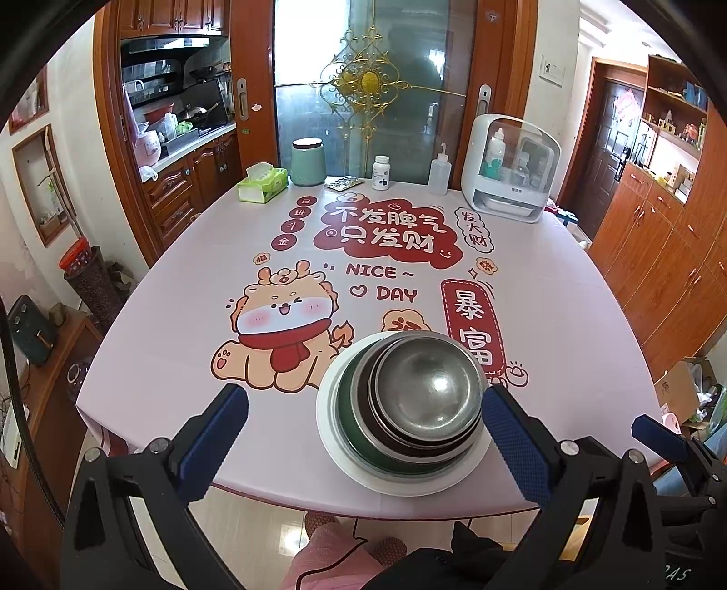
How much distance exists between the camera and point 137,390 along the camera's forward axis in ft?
1.03

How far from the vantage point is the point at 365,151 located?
0.81 m

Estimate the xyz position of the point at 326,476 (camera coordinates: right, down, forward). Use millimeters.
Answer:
(-41, 192, 276)

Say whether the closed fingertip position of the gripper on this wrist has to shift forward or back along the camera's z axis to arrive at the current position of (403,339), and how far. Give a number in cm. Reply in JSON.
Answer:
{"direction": "forward", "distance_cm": 16.1}

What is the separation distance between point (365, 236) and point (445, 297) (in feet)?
0.76

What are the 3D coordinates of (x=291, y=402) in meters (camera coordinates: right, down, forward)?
(-0.090, 0.122, 0.338)

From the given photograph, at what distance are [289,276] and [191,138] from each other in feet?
5.42

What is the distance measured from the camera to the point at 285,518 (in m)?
0.79

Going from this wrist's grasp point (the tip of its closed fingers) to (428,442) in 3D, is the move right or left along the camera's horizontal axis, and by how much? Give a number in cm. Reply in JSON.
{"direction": "right", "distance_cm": 6.2}

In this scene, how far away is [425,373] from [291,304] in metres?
0.27

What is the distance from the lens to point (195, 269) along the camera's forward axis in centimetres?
51.0

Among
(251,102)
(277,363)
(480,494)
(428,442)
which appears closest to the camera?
(428,442)

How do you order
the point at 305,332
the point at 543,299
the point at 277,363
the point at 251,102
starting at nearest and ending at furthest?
the point at 277,363 < the point at 305,332 < the point at 543,299 < the point at 251,102

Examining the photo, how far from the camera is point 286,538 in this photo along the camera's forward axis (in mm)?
728

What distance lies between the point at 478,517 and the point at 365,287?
0.40m

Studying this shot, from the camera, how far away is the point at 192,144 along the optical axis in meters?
1.33

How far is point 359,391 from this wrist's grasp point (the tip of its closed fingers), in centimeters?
15.7

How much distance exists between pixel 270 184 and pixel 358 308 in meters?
0.49

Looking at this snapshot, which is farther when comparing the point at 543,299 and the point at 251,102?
the point at 251,102

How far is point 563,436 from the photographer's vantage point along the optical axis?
0.30m

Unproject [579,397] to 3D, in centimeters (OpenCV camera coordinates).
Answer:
(35.8, 14.8, 33.9)

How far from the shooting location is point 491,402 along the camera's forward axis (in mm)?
102

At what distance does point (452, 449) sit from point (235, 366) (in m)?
0.30

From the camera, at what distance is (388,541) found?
2.357 ft

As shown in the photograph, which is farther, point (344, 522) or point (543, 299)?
point (344, 522)

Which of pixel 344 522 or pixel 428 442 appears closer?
pixel 428 442

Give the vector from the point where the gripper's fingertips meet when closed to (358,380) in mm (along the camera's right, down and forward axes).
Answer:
(-3, 41, 156)
